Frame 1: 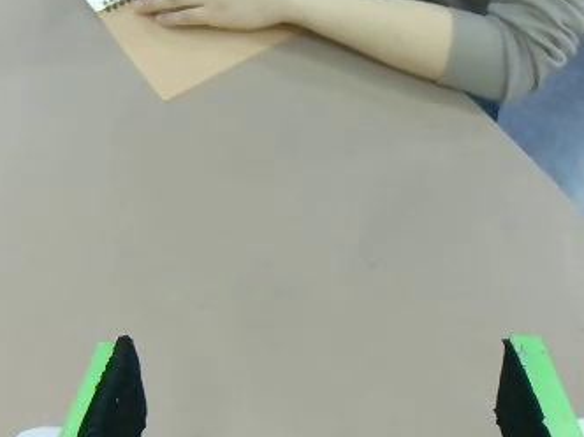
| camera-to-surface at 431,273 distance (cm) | 54 |
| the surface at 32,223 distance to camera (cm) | 52 |
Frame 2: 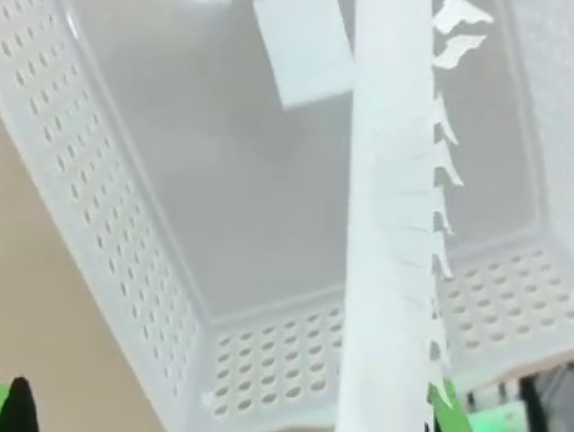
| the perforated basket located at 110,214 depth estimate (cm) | 27 |
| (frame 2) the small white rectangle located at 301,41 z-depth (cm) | 28 |
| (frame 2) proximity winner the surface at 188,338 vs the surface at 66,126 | surface at 66,126 |
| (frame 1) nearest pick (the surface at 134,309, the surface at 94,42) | surface at 134,309 |
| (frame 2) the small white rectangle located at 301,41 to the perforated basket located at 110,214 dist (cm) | 11 |
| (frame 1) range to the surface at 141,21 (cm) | 63 |
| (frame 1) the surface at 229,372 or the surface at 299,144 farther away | surface at 299,144 |
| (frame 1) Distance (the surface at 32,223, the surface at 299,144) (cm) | 25 |
